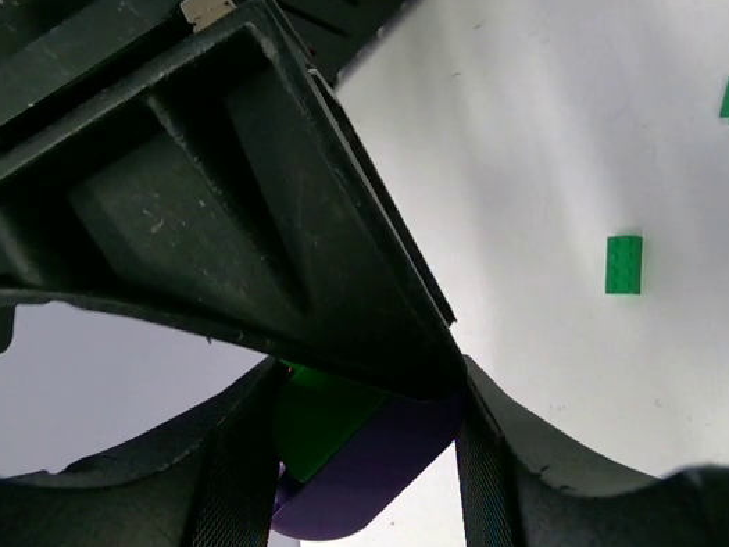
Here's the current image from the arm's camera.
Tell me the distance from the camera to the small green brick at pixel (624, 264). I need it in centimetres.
About 28.6 centimeters.
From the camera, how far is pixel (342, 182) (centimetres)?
About 10.3 centimeters from the camera.
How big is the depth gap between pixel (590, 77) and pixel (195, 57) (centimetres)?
23.1 centimeters farther.
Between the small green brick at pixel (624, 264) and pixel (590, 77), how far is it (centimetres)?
roughly 11.8 centimeters
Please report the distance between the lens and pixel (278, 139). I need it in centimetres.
It's roughly 10.3 centimeters from the lens.
